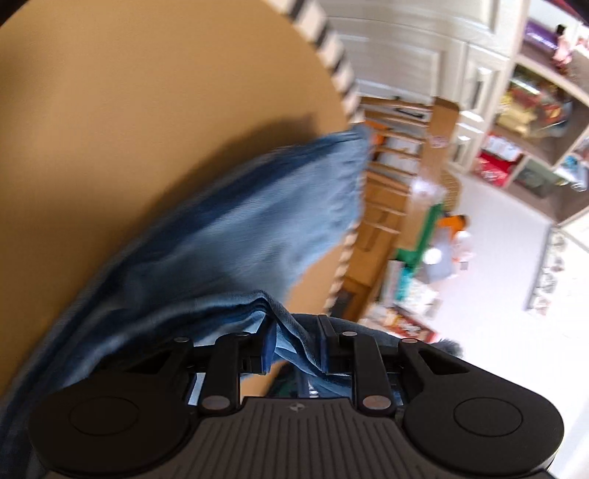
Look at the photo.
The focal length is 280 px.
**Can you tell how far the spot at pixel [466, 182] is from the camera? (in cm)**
It's about 119.1 cm away.

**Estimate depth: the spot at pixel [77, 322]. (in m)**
Roughly 0.092 m from the viewpoint.

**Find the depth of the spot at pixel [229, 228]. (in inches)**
Estimated at 5.5 in.

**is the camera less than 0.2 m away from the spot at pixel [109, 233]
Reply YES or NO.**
YES

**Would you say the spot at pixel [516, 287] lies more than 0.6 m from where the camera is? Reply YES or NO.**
YES

